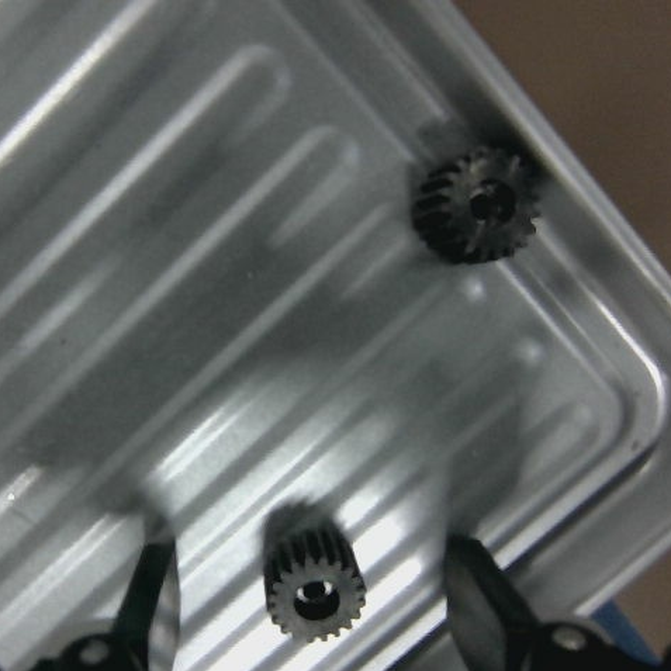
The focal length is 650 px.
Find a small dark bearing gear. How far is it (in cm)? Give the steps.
Pixel: (476, 211)
Opposite edges: (452, 163), (501, 257)
Span in the image = sqrt((501 - 452)^2 + (257 - 163)^2) = 106 px
Physical span ≈ 2.0 cm
Distance from the camera = focal length * physical span / span in the image = 650 * 2.0 / 106 = 12.3 cm
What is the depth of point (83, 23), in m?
0.12
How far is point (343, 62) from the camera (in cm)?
12.7
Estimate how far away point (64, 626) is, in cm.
14.8
